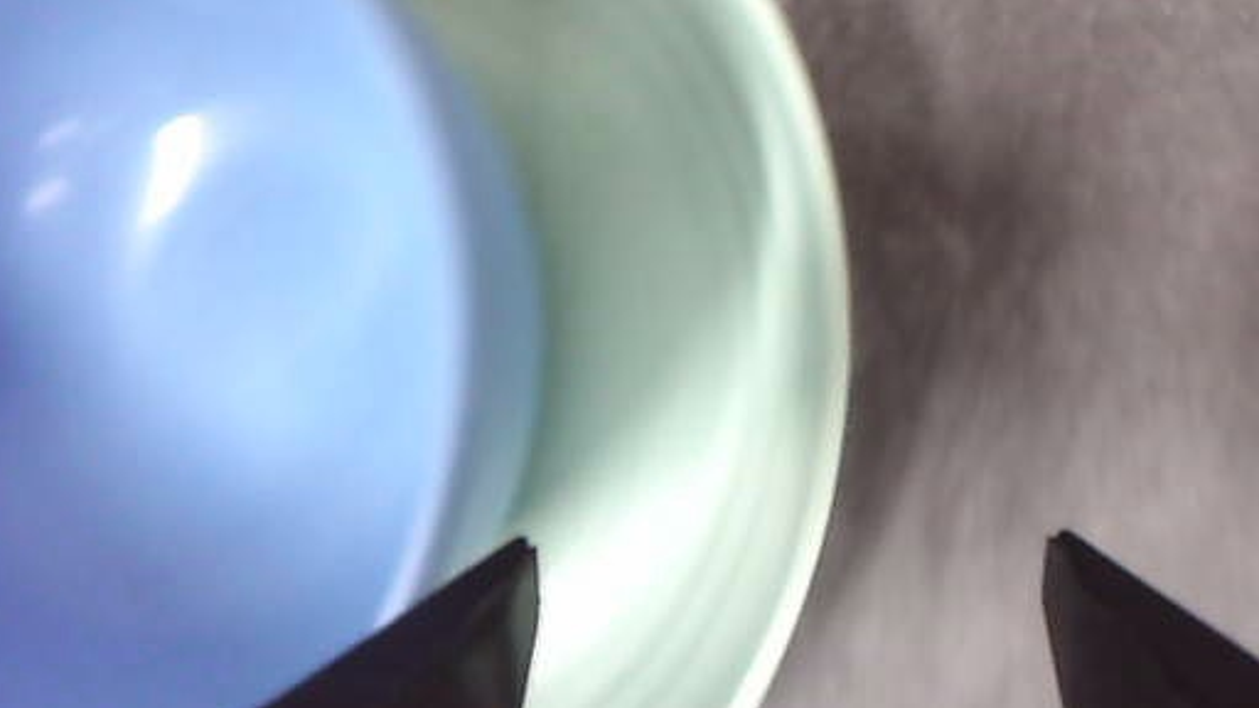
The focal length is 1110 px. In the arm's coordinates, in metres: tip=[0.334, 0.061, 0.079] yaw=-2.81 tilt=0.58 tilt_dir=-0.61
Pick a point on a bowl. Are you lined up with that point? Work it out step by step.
Bowl: at (178, 288)
Spot straight below the gripper: (907, 528)
Offset right in the image ≈ -0.135 m
Offset up in the image ≈ 0.038 m
Image right, in the arm's axes = (cos(yaw), sin(yaw)) = (cos(-2.81), sin(-2.81)) = (-0.946, -0.326)
Image up, in the arm's axes = (-sin(yaw), cos(yaw)) = (0.326, -0.946)
Move = offset right * image right + offset up * image up = -0.135 * (-0.946, -0.326) + 0.038 * (0.326, -0.946) = (0.140, 0.008) m
Goal = tip + move = (0.334, 0.061) + (0.140, 0.008) = (0.474, 0.069) m
Distance to move = sqrt(0.140^2 + 0.008^2) = 0.140 m
Lined up (within 0.02 m)? 0.140 >= 0.02, so no
